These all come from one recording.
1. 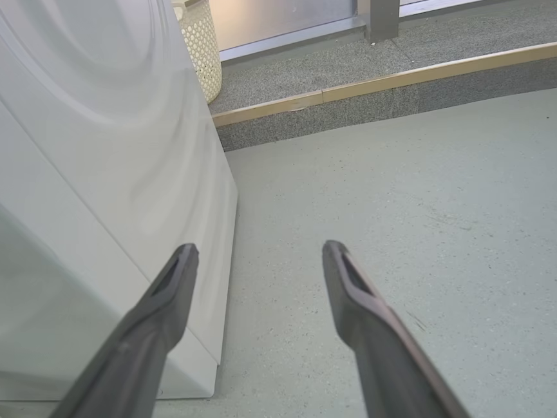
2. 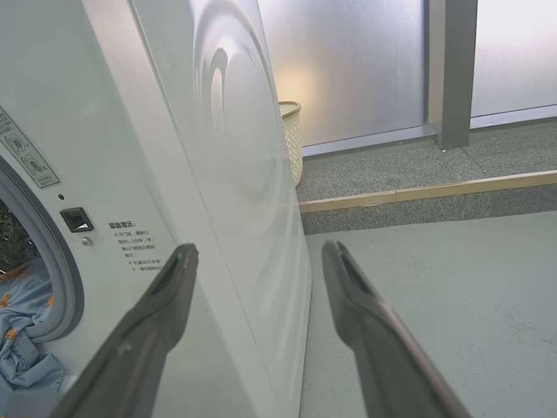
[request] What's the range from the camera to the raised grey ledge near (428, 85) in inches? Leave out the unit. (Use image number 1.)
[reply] 33.8
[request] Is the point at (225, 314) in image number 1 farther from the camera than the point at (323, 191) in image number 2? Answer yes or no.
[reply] no
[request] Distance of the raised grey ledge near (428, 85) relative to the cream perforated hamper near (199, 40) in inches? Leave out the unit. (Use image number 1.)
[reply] 24.1
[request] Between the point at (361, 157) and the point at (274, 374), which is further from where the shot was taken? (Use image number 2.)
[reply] point at (361, 157)
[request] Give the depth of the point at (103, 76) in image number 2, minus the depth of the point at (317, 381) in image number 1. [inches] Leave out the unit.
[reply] -11.2
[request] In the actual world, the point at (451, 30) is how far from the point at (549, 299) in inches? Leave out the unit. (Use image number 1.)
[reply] 32.2
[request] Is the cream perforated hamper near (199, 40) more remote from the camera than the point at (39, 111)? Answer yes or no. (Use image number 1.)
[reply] yes
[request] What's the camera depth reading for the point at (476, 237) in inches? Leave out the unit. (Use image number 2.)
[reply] 35.1
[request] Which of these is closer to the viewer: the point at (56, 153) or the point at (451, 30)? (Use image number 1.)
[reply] point at (56, 153)
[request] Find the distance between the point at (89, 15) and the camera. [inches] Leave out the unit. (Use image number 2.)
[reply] 6.7
